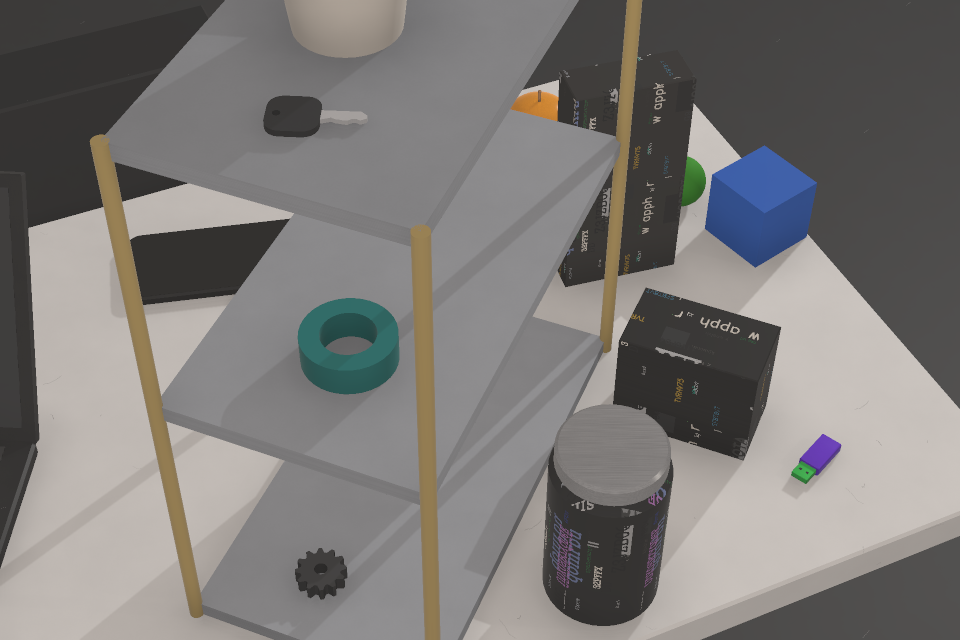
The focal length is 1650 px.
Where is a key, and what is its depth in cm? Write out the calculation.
Pixel: (303, 116)
Endpoints: (264, 116), (366, 116)
Size in the image = 366 − 264 = 102 px
True size ≈ 4.7 cm
Distance = focal length × true size / size in the image = 1650 × 4.7 / 102 = 76.0 cm
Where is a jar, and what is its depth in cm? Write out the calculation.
Pixel: (606, 514)
Endpoints: (546, 511), (667, 518)
Size in the image = √((667 − 546)² + (518 − 511)²) = 121 px
True size ≈ 7.1 cm
Distance = focal length × true size / size in the image = 1650 × 7.1 / 121 = 96.8 cm
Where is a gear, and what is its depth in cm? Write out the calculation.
Pixel: (317, 580)
Endpoints: (296, 581), (346, 566)
Size in the image = √((346 − 296)² + (581 − 566)²) = 52 px
True size ≈ 3.2 cm
Distance = focal length × true size / size in the image = 1650 × 3.2 / 52 = 101.5 cm
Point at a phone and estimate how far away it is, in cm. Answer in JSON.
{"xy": [200, 260], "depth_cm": 124.2}
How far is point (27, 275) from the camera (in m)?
1.077
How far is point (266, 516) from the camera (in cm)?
107.1
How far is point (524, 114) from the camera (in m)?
1.069
